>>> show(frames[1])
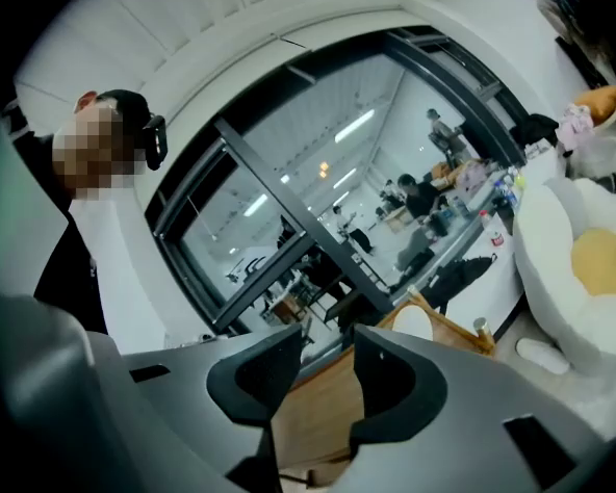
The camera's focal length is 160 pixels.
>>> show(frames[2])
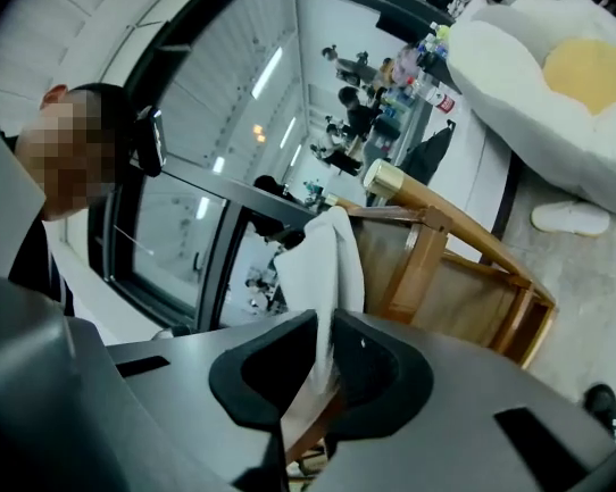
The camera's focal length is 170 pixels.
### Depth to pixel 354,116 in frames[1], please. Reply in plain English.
The distance from the camera to pixel 354,116 in frames[1] comes out to 299 centimeters.

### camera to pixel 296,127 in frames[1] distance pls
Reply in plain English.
Looking through the camera, pixel 296,127 in frames[1] is about 243 centimeters away.

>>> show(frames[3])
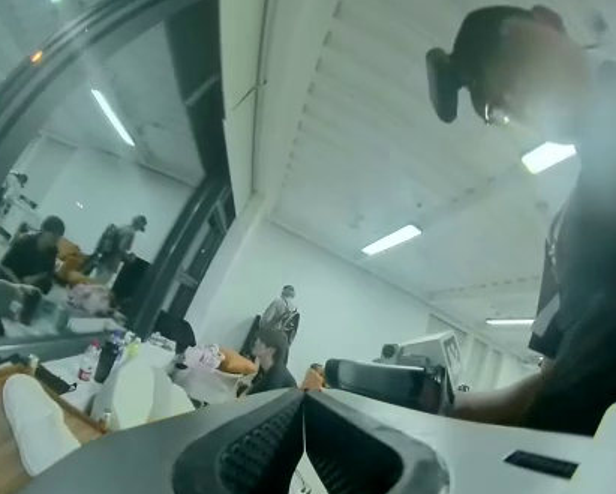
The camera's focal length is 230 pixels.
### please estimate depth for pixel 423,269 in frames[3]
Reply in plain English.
The image puts pixel 423,269 in frames[3] at a depth of 364 centimeters.

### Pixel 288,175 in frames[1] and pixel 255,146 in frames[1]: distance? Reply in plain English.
The vector from pixel 288,175 in frames[1] to pixel 255,146 in frames[1] has a length of 112 centimeters.

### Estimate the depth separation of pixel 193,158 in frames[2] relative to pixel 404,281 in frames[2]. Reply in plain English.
With pixel 404,281 in frames[2] set to zero depth, pixel 193,158 in frames[2] sits at 230 centimeters.

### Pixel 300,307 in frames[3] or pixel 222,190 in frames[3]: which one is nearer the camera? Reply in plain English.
Weighing pixel 300,307 in frames[3] against pixel 222,190 in frames[3] for camera distance, the nearer is pixel 222,190 in frames[3].

